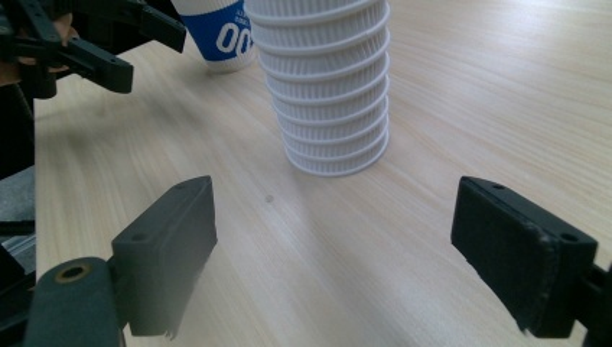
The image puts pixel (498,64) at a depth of 10.8 in.
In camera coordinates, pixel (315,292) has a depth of 6.4 in.
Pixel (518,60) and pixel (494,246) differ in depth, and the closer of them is pixel (494,246).
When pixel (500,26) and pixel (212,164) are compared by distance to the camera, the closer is pixel (212,164).
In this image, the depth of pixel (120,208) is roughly 9.2 in.
